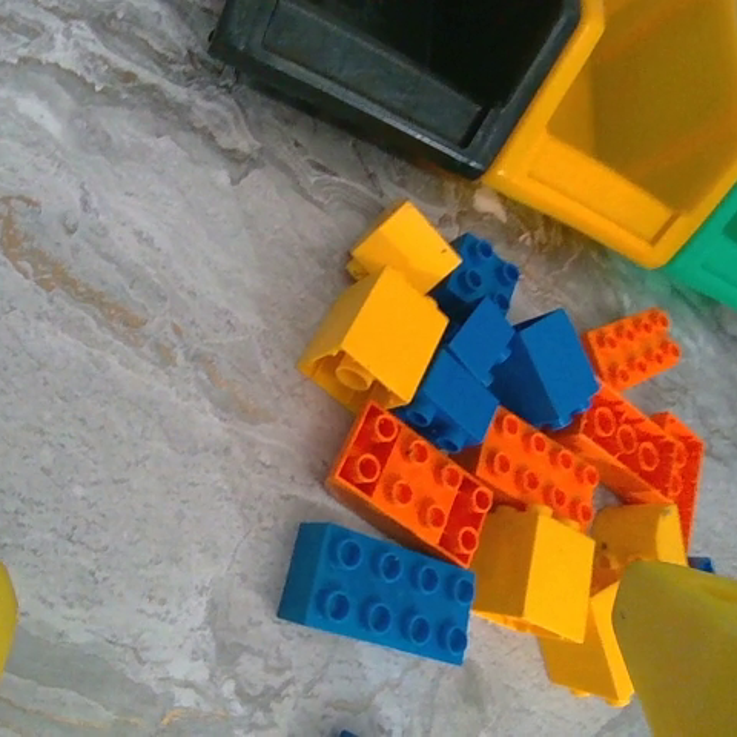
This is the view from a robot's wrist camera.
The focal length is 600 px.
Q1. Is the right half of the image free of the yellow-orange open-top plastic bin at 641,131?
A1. no

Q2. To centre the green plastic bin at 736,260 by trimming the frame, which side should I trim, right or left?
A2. left

